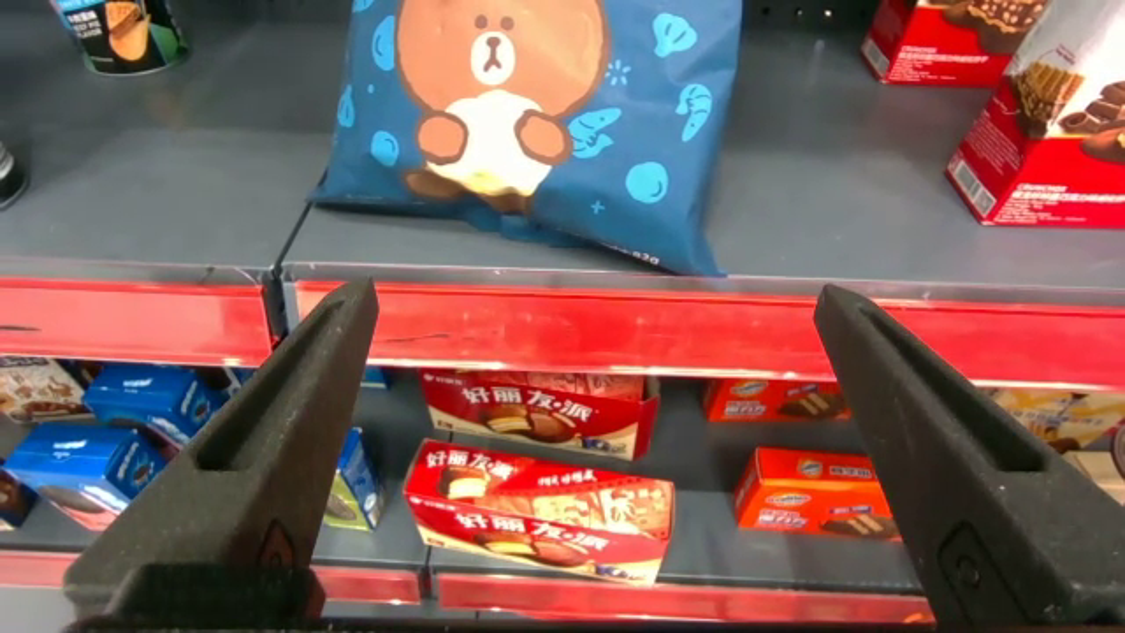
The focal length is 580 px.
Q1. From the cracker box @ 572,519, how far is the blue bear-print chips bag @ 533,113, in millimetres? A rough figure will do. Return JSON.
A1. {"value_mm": 364}

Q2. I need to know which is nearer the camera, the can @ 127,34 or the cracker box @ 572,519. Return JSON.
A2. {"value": "can"}

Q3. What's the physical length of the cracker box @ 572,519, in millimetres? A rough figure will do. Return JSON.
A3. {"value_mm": 227}

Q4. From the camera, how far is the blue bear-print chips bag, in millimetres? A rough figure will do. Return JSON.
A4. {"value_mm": 209}

